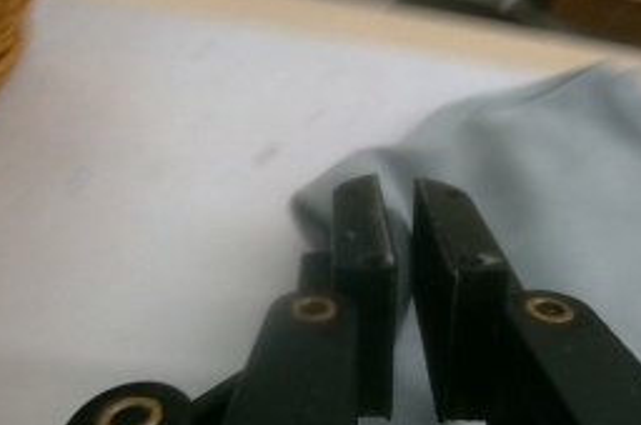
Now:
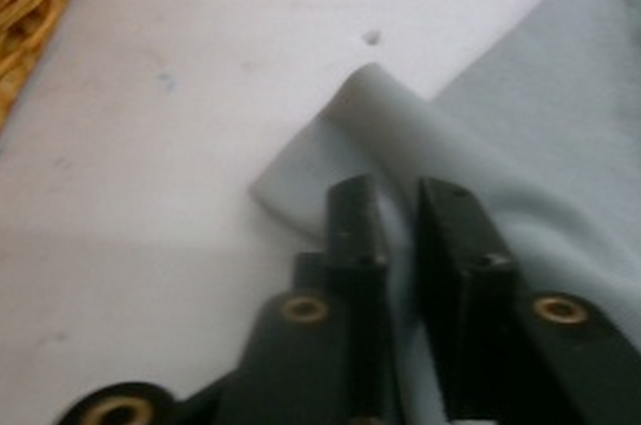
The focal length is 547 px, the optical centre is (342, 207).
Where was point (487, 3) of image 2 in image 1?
[363, 131]
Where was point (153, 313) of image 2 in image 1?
[52, 389]
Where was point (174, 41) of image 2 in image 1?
[88, 143]
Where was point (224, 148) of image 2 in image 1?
[128, 242]
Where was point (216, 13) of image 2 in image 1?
[130, 122]
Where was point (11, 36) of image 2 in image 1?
out of view
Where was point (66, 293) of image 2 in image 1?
out of view
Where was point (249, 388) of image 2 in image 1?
on the gripper
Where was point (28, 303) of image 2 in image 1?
out of view
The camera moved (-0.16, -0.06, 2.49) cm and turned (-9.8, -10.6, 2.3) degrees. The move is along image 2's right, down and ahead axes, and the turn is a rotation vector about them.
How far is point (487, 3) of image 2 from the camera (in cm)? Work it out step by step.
Match in image 1: (363, 131)
Lens distortion: small
Corrected for the turn = (363, 131) rotated by (9.8, 10.6, -2.3) degrees = (464, 26)
Disparity in x = 464 − 487 = -23 px
Pixels from centre = 464 − 342 = 122 px
Depth = (focal length × move right − pixels from centre × move ahead) ÷ disparity = (547 × (-0.16) − 122 × 2.49) ÷ (-23) = (-87.52 − 303.78) ÷ (-23) = -391.3 ÷ (-23) = 17.0 cm
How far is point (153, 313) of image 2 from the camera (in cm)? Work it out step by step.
Match in image 1: (52, 389)
Lens distortion: small
Corrected for the turn = (52, 389) rotated by (9.8, 10.6, -2.3) degrees = (185, 289)
Disparity in x = 185 − 153 = 32 px
Pixels from centre = 185 − 342 = -157 px
Depth = (focal length × move right − pixels from centre × move ahead) ÷ disparity = (547 × (-0.16) − (-157) × 2.49) ÷ 32 = (-87.52 − (-390.93)) ÷ 32 = 303.41 ÷ 32 = 9.5 cm
